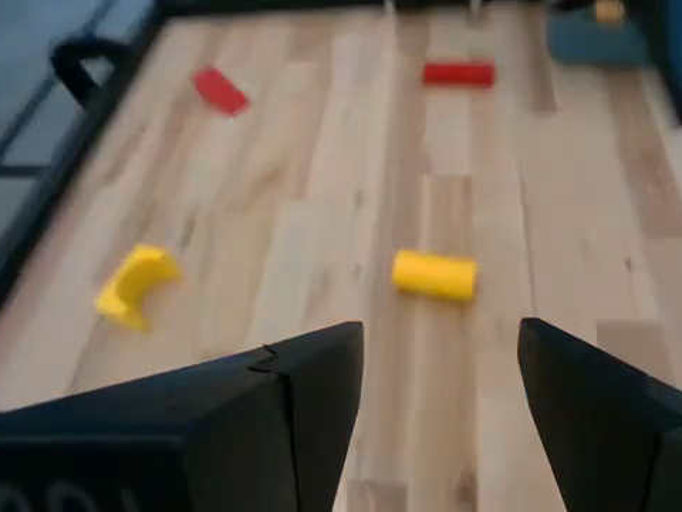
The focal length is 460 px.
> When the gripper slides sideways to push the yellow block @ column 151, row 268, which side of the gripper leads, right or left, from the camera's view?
Left
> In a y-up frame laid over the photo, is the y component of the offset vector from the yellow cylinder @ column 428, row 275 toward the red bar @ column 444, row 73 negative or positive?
Positive
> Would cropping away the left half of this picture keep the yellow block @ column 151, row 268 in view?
No
